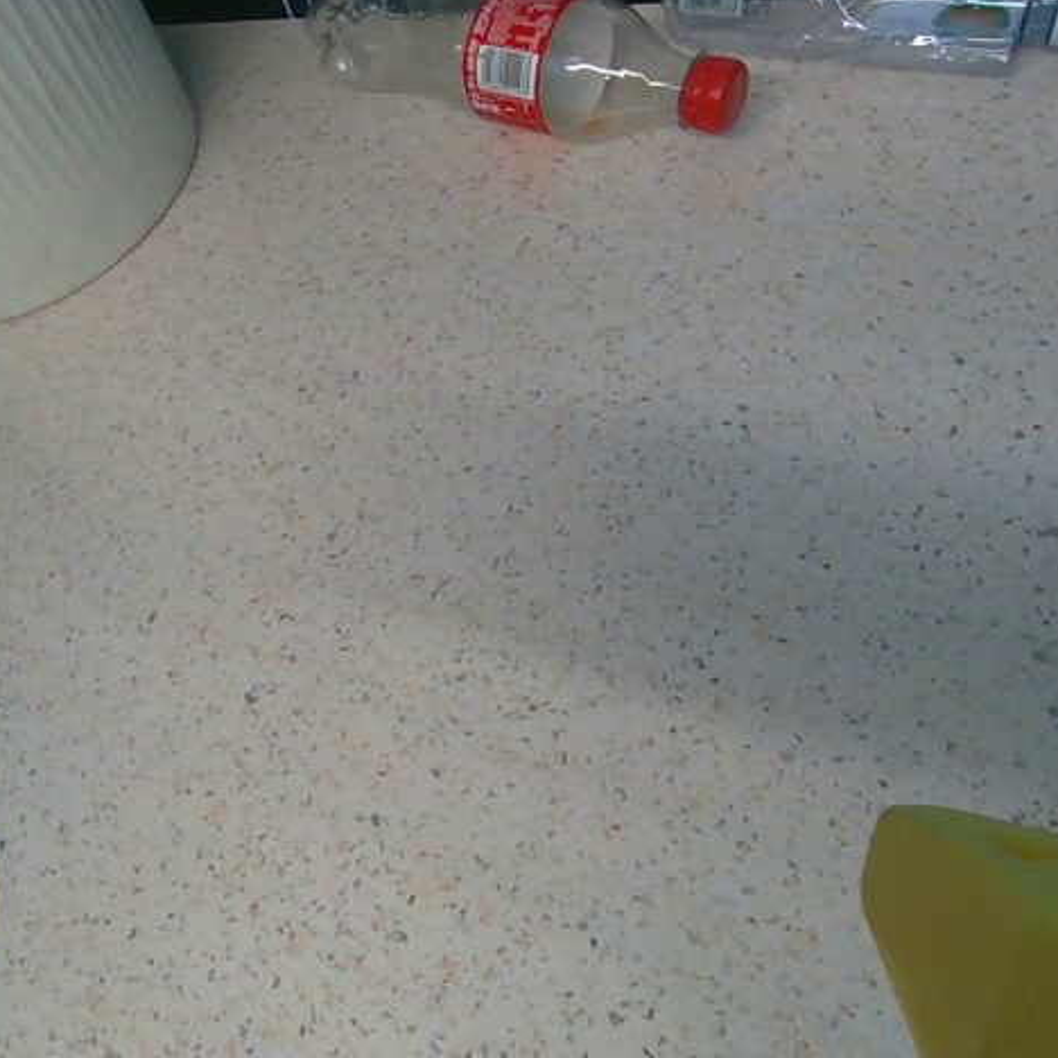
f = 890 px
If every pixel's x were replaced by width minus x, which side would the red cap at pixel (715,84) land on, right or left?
left
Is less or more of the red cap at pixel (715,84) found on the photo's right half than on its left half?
more
